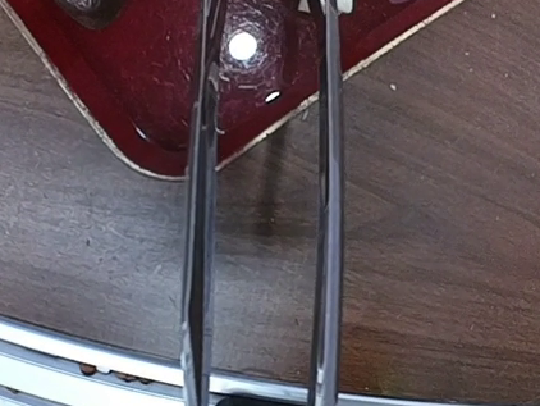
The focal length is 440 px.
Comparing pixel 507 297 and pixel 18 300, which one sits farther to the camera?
pixel 507 297

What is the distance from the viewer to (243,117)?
166 millimetres

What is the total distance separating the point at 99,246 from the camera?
0.175 m

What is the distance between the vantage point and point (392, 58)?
0.557ft

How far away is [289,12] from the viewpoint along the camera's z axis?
0.160 m

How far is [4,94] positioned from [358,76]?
0.486 feet

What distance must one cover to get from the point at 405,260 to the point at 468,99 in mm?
78

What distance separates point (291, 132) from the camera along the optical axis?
173mm

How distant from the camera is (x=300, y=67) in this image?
0.165 meters

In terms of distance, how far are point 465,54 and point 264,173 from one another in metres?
0.104

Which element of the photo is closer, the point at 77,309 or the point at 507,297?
the point at 77,309

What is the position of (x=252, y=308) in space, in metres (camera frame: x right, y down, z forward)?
(-0.007, 0.046, 0.187)

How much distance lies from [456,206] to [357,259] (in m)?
0.052

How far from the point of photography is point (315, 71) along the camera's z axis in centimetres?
16.4

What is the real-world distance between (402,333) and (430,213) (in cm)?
6.0

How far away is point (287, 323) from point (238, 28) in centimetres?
12.7

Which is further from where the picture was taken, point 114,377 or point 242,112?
point 114,377

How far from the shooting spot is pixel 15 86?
15.6cm

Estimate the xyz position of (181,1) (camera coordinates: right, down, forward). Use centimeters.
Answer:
(-3.4, -7.9, 15.5)

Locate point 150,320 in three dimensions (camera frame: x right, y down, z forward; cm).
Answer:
(-5.3, 5.2, 18.4)

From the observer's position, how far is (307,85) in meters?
0.158
